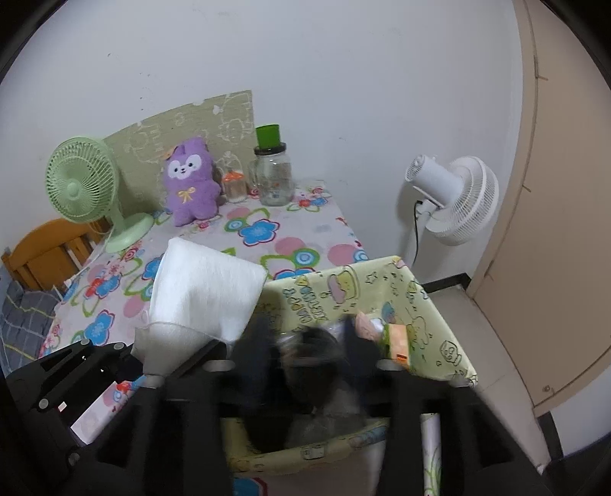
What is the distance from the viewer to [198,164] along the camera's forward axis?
1.594 feet

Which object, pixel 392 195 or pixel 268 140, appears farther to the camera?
pixel 392 195

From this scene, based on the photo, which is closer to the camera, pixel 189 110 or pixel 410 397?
pixel 410 397

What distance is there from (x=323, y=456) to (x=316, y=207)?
0.475 m

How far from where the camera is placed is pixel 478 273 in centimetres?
102.5

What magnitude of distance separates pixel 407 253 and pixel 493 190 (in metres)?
0.509

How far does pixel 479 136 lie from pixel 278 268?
880 millimetres

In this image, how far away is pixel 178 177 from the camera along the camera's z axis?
474mm

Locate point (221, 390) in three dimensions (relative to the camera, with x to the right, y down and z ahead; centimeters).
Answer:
(-2.9, 4.6, 7.1)

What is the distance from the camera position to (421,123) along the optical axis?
1.887 feet

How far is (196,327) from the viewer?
0.364 feet

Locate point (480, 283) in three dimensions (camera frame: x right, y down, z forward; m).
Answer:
(0.967, 0.119, 1.017)

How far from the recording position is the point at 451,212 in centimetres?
53.9

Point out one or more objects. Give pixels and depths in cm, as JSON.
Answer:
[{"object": "pale yellow cartoon-print fabric bin", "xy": [382, 290], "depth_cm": 24.7}]

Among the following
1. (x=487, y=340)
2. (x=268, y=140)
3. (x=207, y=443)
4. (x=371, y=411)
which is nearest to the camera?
(x=207, y=443)

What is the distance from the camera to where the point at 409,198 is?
0.752 metres

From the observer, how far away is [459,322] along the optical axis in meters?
1.018

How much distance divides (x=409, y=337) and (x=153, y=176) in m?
0.711
